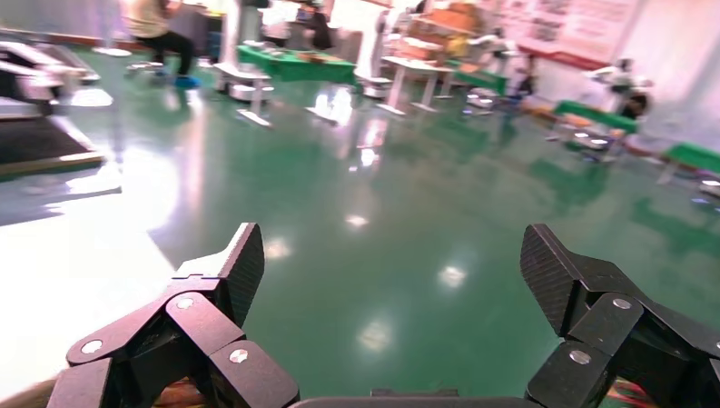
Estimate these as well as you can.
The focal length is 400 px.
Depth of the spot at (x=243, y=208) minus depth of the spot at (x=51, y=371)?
About 1.79 m further away.
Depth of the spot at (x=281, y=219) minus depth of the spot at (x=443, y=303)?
About 0.41 m further away.
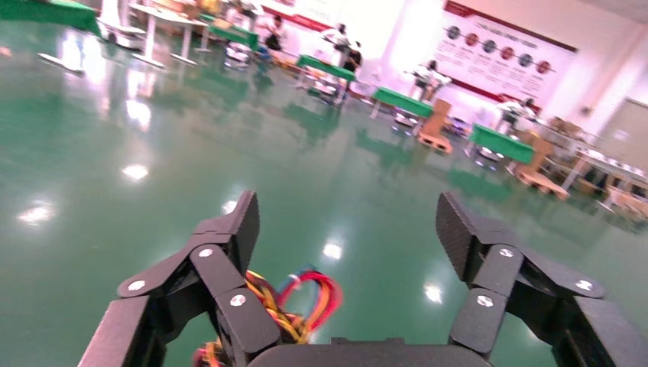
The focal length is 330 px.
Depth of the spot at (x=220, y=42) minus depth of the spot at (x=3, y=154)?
About 4.55 m further away.
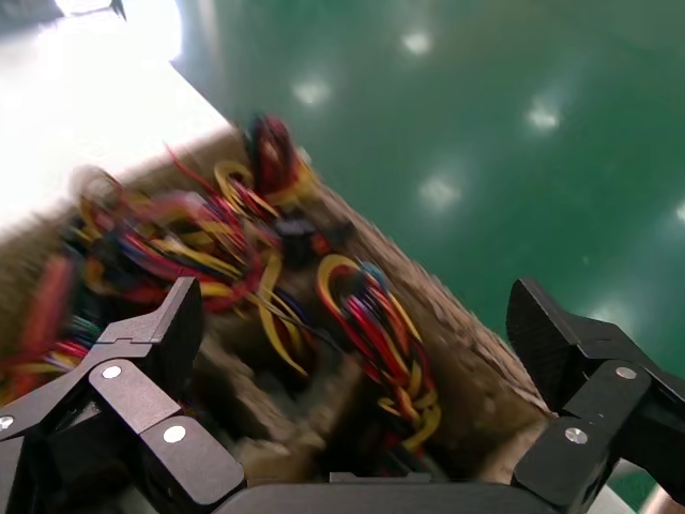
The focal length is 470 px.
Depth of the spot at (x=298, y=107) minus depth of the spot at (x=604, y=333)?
About 1.67 m further away.
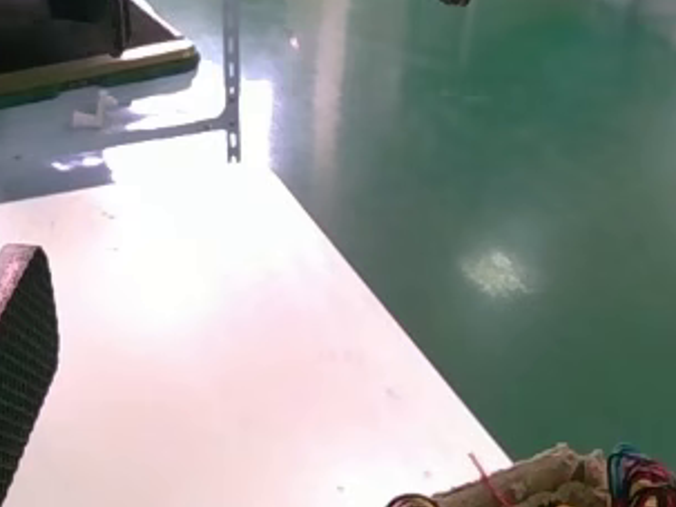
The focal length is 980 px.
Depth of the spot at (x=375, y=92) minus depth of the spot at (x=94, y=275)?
About 1.86 m further away.
